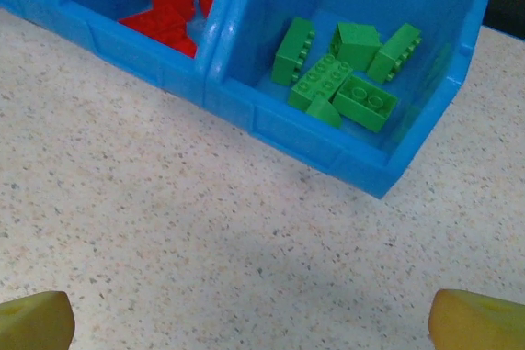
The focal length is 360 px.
> Moving your eyes upward from the bottom of the picture, which do you hit first: the green lego near column 359, row 101 or the green brick near column 295, row 44?
a) the green brick
b) the green lego
b) the green lego
> Compared with the green brick near column 295, row 44, does the green lego near column 359, row 101 have more room between it and the photo's bottom edge?
a) no
b) yes
a) no
> Tapping the green lego near column 359, row 101 on its right edge sends it which way, toward the centre or away from the centre of the image?
a) toward the centre
b) away from the centre
a) toward the centre
